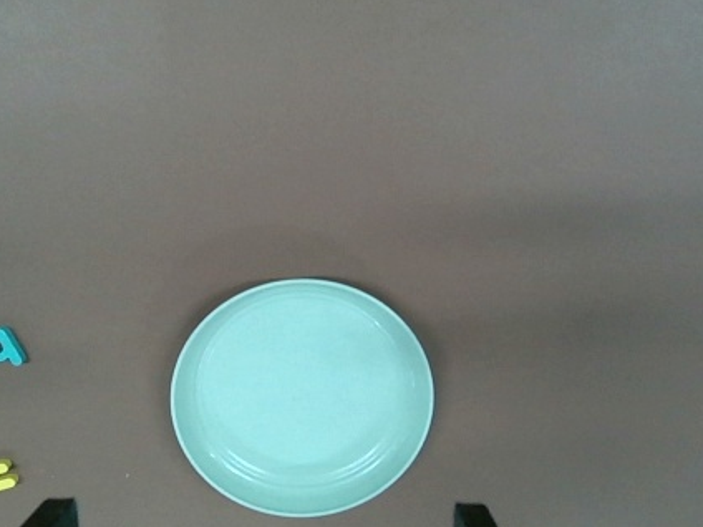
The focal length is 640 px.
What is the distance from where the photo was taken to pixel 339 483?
0.512 meters

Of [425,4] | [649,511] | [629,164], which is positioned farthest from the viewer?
[649,511]

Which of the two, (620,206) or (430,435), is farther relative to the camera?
(430,435)

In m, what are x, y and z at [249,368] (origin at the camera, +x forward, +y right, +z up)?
(0.489, -0.079, -0.081)

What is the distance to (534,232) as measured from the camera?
48.4cm

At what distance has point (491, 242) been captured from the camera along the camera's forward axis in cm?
48.3

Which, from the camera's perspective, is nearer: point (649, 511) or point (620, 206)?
point (620, 206)

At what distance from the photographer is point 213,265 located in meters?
0.469

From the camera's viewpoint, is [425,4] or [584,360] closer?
[425,4]

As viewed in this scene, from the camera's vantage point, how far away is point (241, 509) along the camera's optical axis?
524 millimetres

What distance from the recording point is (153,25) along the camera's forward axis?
1.389 ft

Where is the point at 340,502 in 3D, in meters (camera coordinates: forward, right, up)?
(0.508, -0.009, -0.192)

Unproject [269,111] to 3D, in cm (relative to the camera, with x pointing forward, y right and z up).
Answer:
(44.5, -5.7, 10.5)

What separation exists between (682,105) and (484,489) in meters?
0.333

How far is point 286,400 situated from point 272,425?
0.079ft

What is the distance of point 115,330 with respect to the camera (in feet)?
1.559

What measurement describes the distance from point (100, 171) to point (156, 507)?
27.9 centimetres

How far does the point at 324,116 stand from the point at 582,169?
19.1 cm

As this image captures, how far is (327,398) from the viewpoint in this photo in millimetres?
501

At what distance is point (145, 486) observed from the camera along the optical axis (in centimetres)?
51.1

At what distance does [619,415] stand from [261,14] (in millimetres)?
414

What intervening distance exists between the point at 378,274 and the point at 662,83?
23.9 cm

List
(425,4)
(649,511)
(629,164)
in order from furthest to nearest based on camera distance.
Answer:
(649,511)
(629,164)
(425,4)
